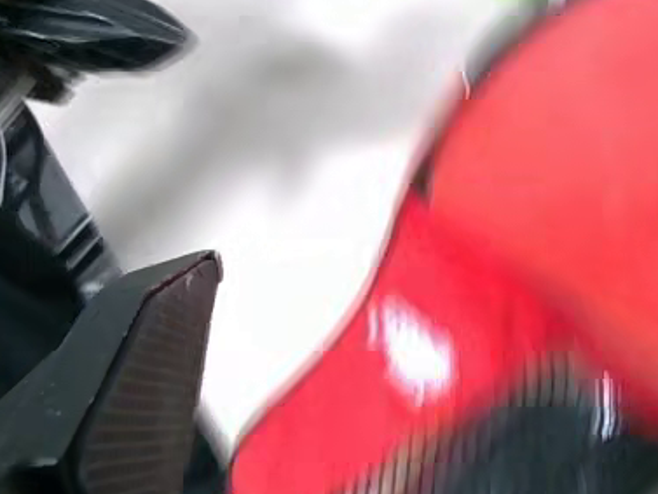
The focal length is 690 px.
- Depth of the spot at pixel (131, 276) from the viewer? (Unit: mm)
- Around 88 mm.
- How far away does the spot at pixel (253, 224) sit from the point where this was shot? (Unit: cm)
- The depth is 32.4 cm.
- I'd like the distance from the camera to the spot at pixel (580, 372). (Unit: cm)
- 18.2 cm, roughly.
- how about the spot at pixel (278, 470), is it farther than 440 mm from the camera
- No.
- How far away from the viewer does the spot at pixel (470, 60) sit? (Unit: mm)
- Depth: 295 mm.
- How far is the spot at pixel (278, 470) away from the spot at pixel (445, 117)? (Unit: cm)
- approx 13.5 cm
